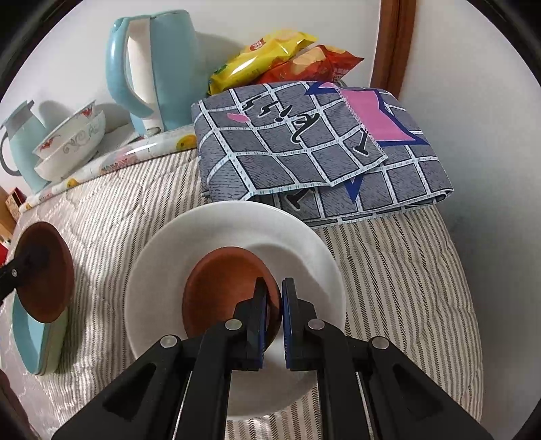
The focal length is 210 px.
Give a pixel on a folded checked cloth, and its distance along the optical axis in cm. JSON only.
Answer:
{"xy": [321, 145], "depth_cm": 19.4}

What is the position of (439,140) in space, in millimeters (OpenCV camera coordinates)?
(302, -165, 266)

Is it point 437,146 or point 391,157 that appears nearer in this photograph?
point 391,157

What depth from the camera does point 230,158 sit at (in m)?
0.150

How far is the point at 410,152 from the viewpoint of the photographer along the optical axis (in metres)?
0.180

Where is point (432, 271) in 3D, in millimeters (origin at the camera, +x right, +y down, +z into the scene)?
(156, 40, 159)

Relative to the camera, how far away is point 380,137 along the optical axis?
189 mm

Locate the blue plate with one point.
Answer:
(34, 342)

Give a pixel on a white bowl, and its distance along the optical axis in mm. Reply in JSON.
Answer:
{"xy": [237, 236], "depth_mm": 134}

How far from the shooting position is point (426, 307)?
14.0 cm

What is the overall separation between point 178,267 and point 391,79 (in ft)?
1.688

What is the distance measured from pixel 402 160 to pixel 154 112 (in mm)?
313

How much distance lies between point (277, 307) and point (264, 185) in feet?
0.270

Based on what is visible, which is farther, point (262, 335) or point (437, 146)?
point (437, 146)

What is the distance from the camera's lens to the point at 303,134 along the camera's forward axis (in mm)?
196

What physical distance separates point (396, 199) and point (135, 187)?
305 millimetres

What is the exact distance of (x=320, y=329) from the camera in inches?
2.94

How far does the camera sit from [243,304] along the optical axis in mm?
95

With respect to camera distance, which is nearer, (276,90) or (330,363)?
(330,363)

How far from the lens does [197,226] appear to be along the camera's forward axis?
0.127 meters
